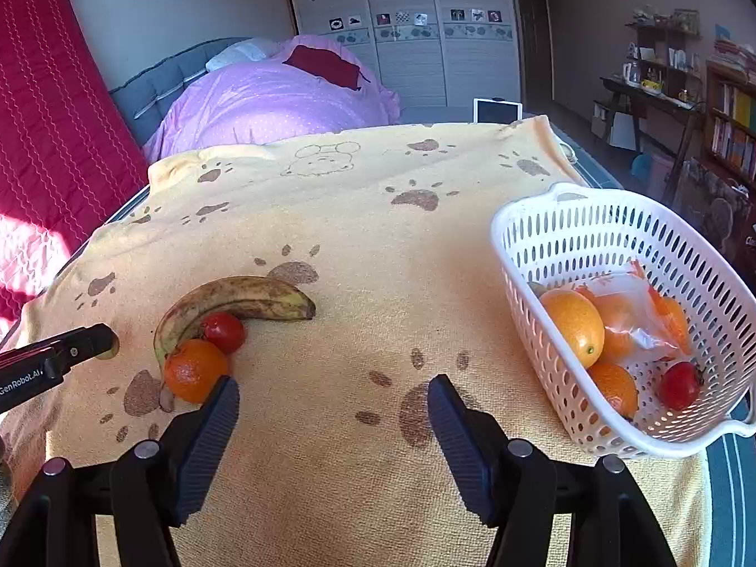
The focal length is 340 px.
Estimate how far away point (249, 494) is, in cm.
15.0
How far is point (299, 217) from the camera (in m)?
0.325
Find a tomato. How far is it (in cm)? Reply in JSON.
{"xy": [223, 329], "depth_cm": 21.6}
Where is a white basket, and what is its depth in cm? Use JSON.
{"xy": [568, 234], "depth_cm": 18.2}
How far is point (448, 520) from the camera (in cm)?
12.4
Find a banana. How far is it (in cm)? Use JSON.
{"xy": [245, 297], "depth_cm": 23.0}
